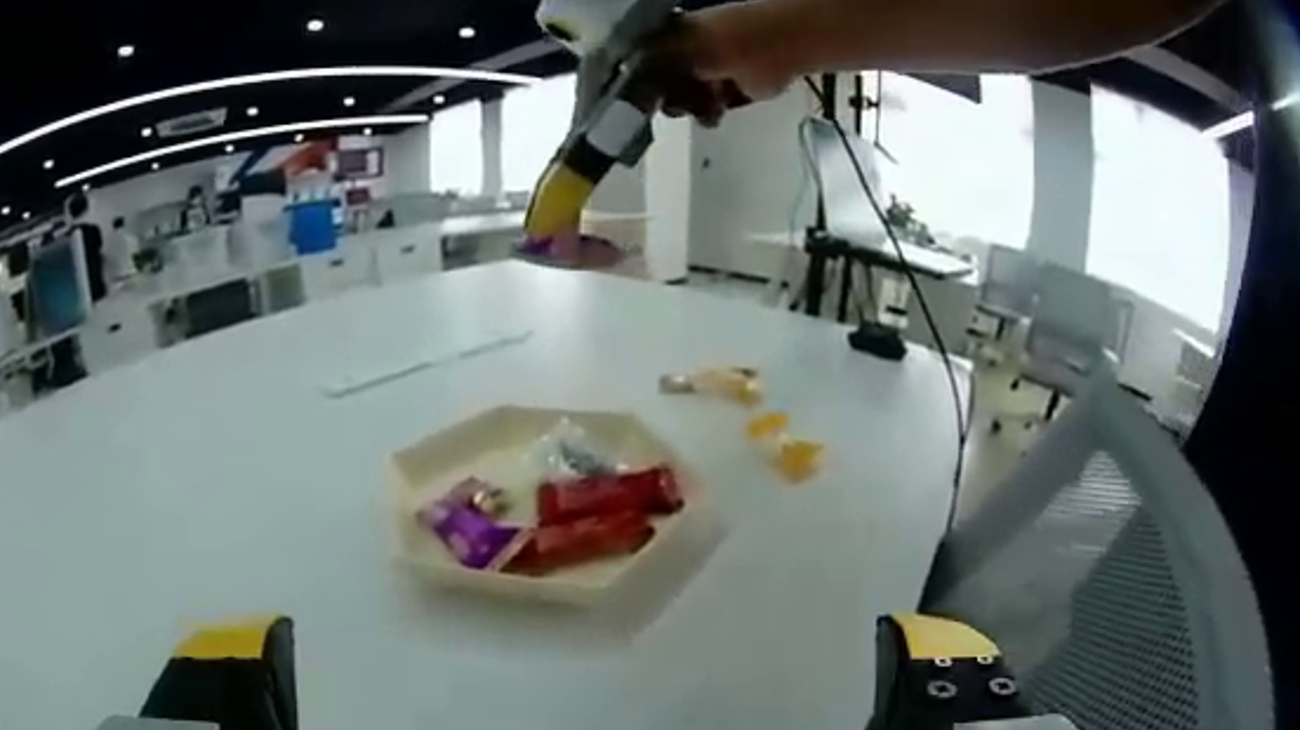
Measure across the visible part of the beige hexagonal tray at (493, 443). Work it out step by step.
True size ≈ 22.4 cm
Edges: (396, 495), (711, 516)
Size in the image = √((711 − 396)² + (516 − 495)²) = 316 px
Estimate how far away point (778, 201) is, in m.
4.31
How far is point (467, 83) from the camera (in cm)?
534.8
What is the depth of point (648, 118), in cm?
25.0
